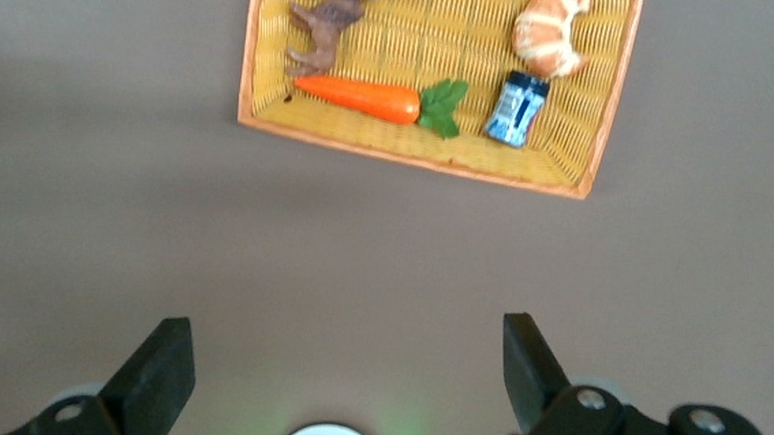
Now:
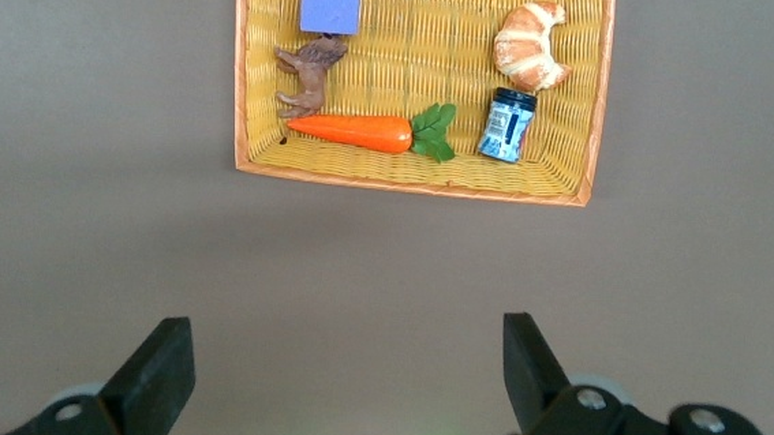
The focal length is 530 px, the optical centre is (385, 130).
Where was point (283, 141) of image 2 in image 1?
[287, 99]
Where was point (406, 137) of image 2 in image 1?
[413, 109]
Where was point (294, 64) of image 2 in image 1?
[308, 21]
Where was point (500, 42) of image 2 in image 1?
[521, 24]
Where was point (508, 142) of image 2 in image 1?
[516, 126]
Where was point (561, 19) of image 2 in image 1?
[585, 8]
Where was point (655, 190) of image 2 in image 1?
[653, 190]
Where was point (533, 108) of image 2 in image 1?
[544, 95]
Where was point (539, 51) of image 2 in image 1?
[560, 37]
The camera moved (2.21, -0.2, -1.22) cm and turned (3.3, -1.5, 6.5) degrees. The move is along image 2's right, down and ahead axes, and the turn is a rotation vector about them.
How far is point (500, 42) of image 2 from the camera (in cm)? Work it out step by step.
In image 1: (521, 24)
Lens distortion: small
Corrected for the turn = (521, 24) rotated by (-3.3, 1.5, -6.5) degrees = (523, 39)
Disparity in x = 523 - 500 = 23 px
Pixels from centre = 523 - 385 = 138 px
Depth = (focal length · move right - pixels from centre · move ahead) / disparity = (530 · 2.21 - 138 · (-1.22)) / 23 = (1171.3 - (-168.36)) / 23 = 1339.66 / 23 = 58.2 cm
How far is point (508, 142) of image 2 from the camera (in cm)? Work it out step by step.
In image 1: (516, 126)
Lens distortion: small
Corrected for the turn = (516, 126) rotated by (-3.3, 1.5, -6.5) degrees = (531, 141)
Disparity in x = 531 - 508 = 23 px
Pixels from centre = 531 - 385 = 146 px
Depth = (focal length · move right - pixels from centre · move ahead) / disparity = (530 · 2.21 - 146 · (-1.22)) / 23 = (1171.3 - (-178.12)) / 23 = 1349.42 / 23 = 58.7 cm
